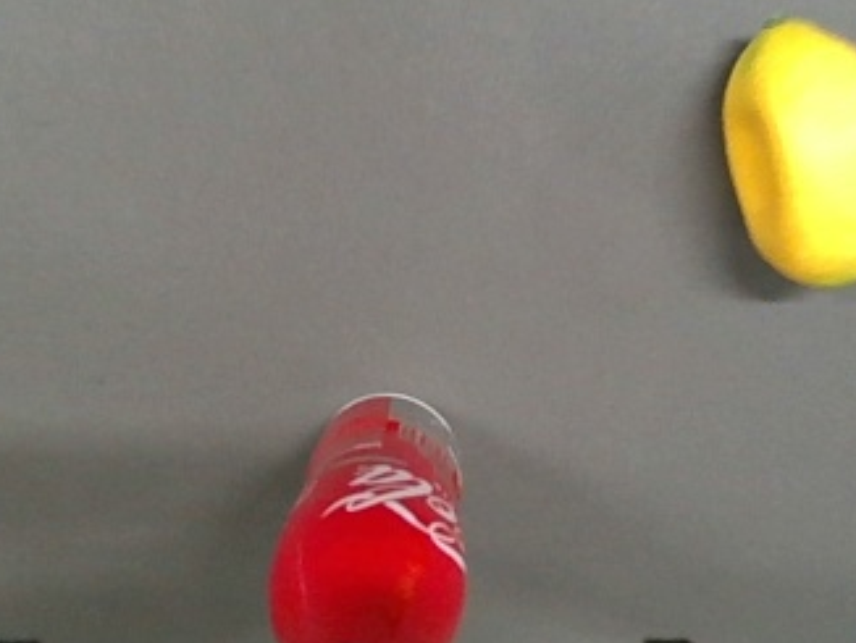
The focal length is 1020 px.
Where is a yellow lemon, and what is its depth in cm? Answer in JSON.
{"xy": [807, 116], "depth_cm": 30.2}
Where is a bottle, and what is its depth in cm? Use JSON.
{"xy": [368, 568], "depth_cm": 21.5}
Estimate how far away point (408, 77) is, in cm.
34.2
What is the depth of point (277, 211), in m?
0.350
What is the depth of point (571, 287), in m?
0.352
